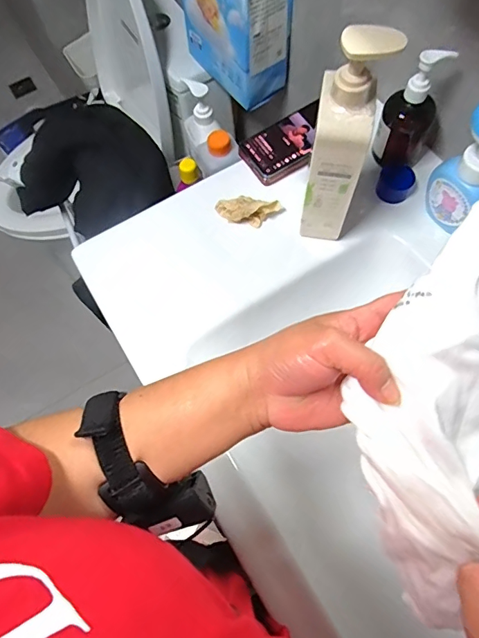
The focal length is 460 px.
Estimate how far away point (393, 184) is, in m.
0.619
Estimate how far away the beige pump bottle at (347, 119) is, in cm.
50.0
